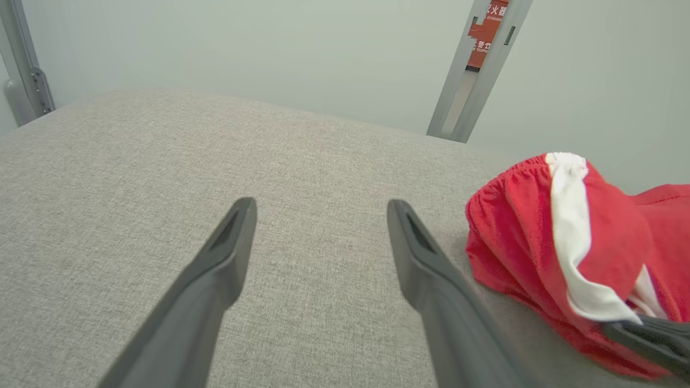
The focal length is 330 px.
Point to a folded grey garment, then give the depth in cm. Not in the image.
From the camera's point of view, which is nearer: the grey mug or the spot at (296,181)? Grey mug not found.
